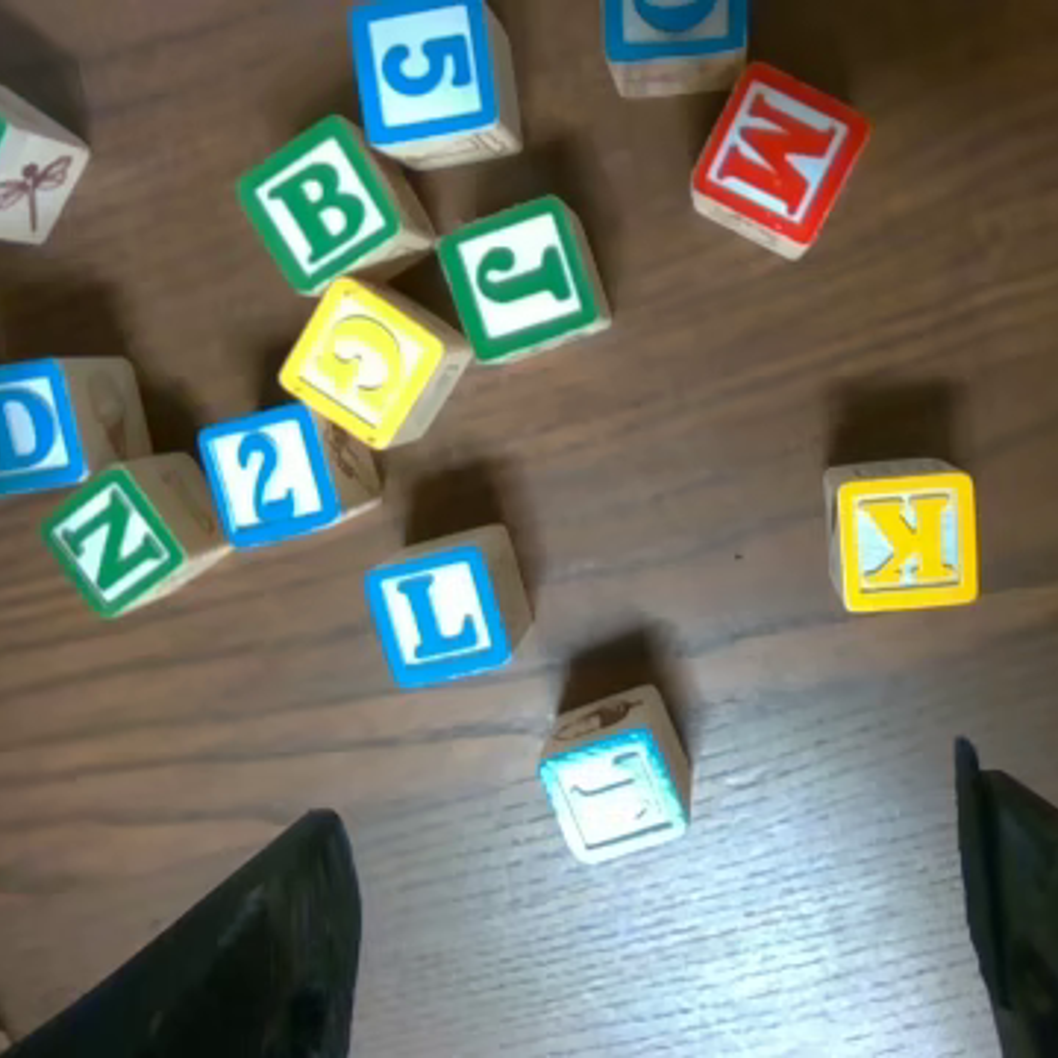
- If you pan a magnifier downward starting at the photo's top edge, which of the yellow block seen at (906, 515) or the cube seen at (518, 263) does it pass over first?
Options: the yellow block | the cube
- the cube
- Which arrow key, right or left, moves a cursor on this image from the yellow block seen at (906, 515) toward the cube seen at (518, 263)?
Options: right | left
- left
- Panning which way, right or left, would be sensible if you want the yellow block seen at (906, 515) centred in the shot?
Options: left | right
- right
